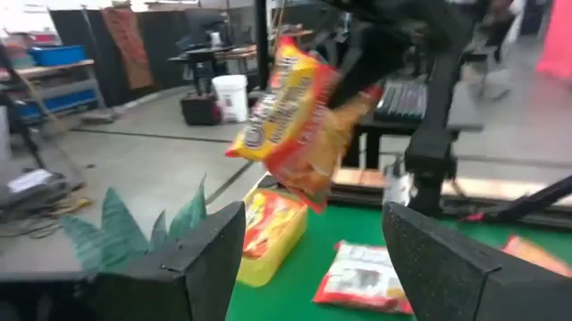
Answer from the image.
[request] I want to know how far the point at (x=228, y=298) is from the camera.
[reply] ~0.3 ft.
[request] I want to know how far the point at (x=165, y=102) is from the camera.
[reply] ~17.5 ft.
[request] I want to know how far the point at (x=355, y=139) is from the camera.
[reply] ~3.3 ft.
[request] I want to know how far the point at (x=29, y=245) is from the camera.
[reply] ~6.4 ft.
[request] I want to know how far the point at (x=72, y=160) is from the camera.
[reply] ~10.6 ft.
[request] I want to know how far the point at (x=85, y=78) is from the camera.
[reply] ~13.6 ft.
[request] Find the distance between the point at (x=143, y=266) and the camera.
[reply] ~0.2 ft.
